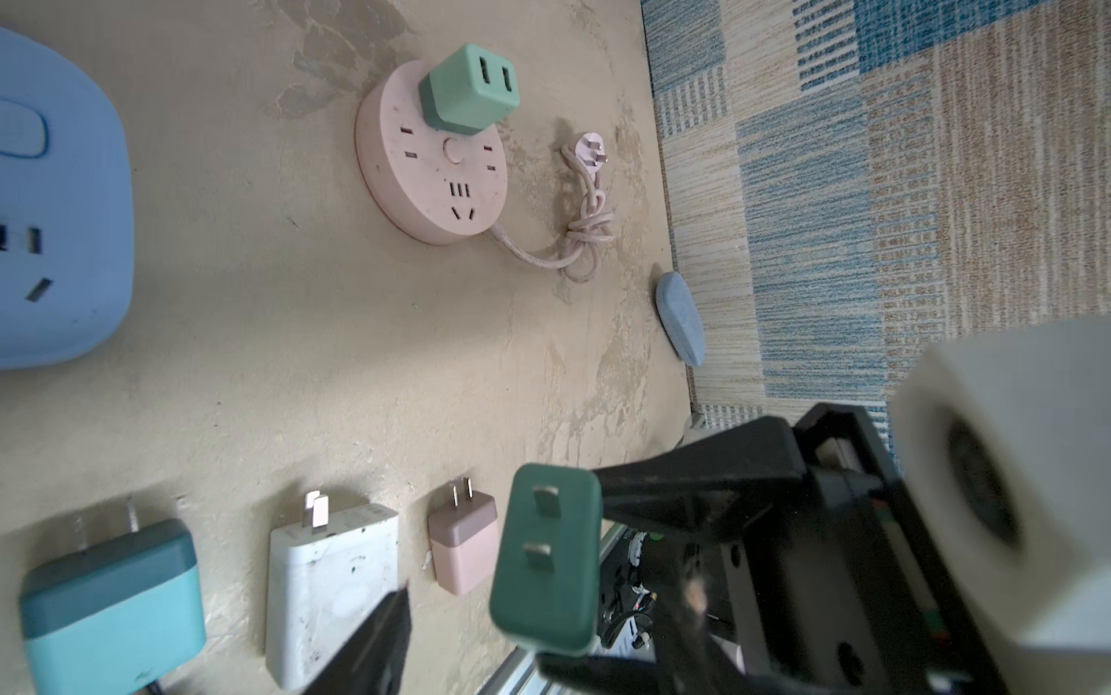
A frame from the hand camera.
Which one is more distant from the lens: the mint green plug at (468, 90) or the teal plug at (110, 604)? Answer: mint green plug
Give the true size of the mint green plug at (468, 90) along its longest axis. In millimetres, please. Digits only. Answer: 60
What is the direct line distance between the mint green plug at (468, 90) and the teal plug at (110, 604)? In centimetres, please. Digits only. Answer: 25.2
